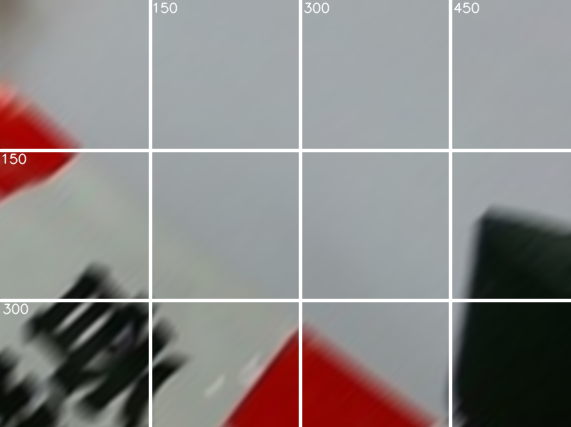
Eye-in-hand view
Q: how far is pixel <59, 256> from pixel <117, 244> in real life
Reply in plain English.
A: Pixel <59, 256> lies at a distance from pixel <117, 244> of about 17 mm.
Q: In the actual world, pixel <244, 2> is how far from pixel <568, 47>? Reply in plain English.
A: The Euclidean distance from pixel <244, 2> to pixel <568, 47> measures 101 mm.
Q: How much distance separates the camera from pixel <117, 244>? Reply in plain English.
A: The estimated depth of pixel <117, 244> from the camera is 177 mm.
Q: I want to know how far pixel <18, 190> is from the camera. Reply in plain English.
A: Relative to the camera, pixel <18, 190> sits at a depth of 165 mm.
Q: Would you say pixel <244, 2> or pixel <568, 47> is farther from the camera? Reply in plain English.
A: Looking at pixel <244, 2> and pixel <568, 47>, the one further back is pixel <568, 47>.
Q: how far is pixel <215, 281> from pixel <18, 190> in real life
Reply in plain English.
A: The distance separating pixel <18, 190> and pixel <215, 281> is roughly 45 mm.
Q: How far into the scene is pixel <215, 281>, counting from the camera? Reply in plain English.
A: The image puts pixel <215, 281> at a depth of 185 mm.
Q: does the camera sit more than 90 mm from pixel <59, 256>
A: Yes.
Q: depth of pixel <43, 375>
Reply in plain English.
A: The camera is separated from pixel <43, 375> by 150 mm.
